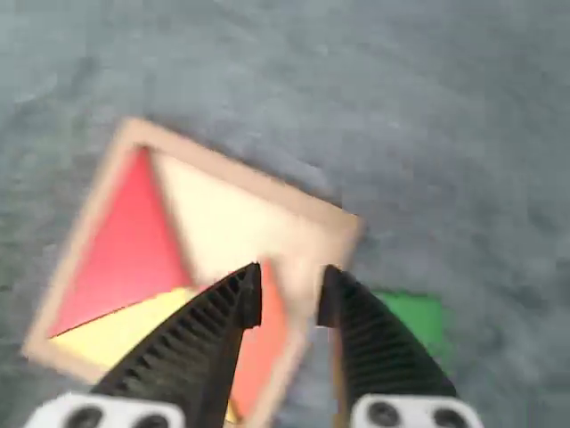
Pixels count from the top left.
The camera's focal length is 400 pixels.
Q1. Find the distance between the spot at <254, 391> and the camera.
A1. 195mm.

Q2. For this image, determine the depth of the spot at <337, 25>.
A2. 198mm.

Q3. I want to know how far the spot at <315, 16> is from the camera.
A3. 198mm.

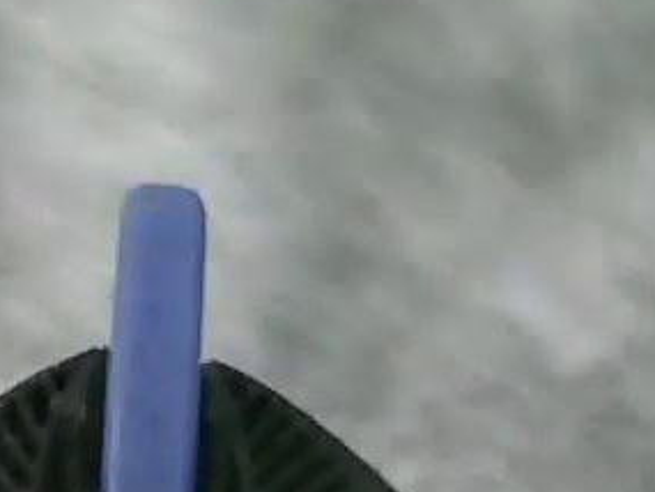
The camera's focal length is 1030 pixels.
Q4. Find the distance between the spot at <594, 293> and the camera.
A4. 167mm.

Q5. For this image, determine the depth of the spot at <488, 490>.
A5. 182mm.

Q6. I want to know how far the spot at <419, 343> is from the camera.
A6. 169mm.

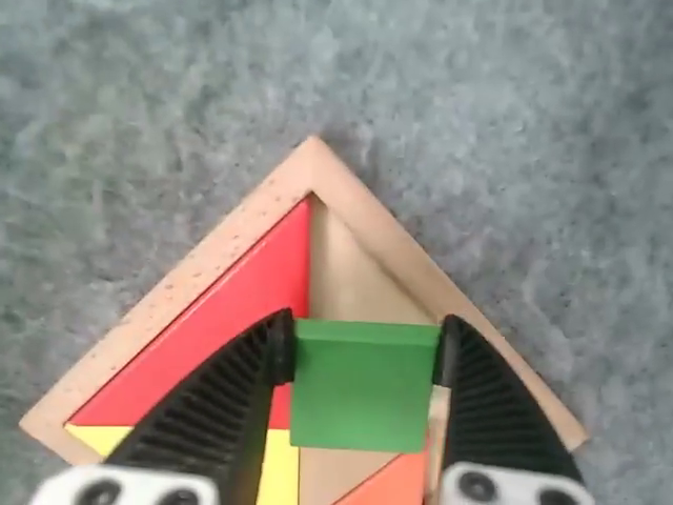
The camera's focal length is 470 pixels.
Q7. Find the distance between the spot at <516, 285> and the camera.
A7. 139mm.

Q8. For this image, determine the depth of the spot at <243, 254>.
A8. 130mm.

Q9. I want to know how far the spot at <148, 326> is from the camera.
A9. 136mm.

